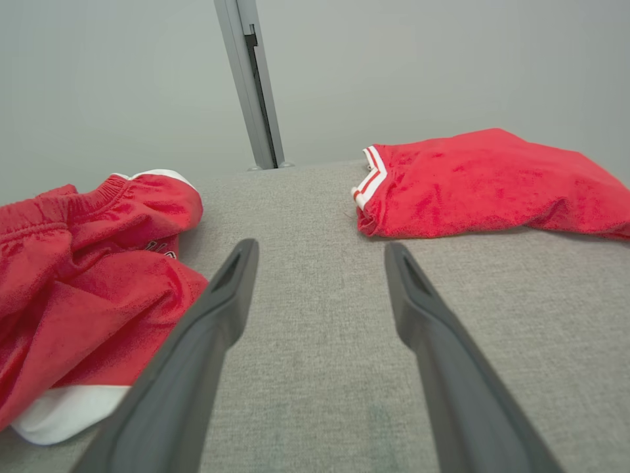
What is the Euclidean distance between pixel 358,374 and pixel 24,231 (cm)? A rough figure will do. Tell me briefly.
Straight-line distance, pixel 358,374 to pixel 24,231: 19 centimetres.
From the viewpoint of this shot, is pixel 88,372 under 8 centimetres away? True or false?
false
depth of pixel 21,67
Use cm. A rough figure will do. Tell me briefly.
Pixel 21,67 appears at a camera distance of 60 centimetres.
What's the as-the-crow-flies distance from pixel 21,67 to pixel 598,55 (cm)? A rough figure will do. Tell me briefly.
The straight-line distance between pixel 21,67 and pixel 598,55 is 107 centimetres.
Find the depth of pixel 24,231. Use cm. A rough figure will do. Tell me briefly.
The camera sees pixel 24,231 at a depth of 16 centimetres.
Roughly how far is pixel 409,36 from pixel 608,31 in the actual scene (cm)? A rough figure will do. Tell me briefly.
Straight-line distance, pixel 409,36 to pixel 608,31: 35 centimetres.
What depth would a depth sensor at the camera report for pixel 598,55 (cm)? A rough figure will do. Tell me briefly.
From the lens, pixel 598,55 is about 54 centimetres away.
